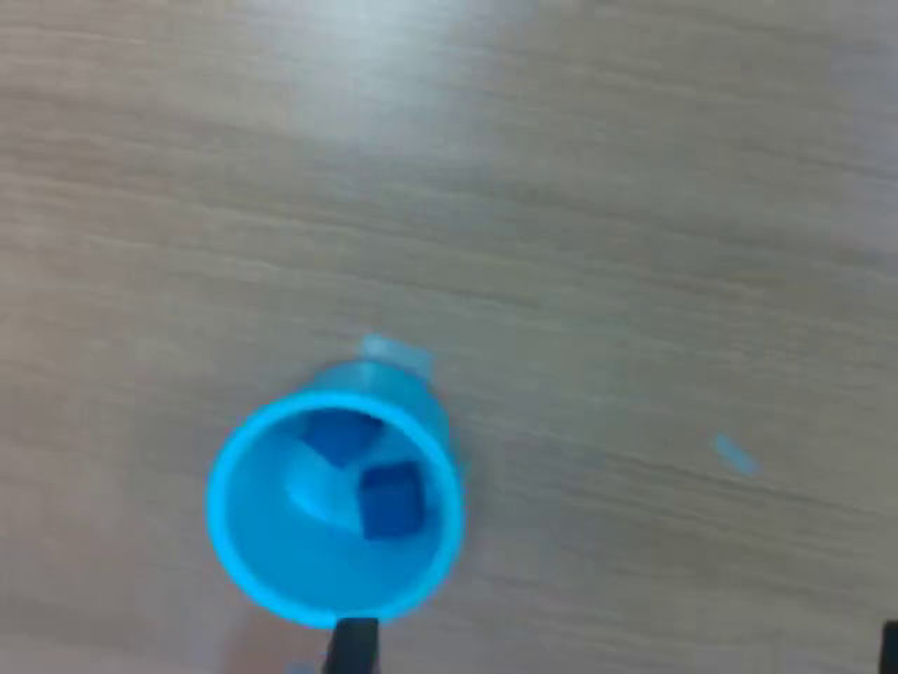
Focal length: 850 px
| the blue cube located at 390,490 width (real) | 3 cm |
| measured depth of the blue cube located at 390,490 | 37 cm |
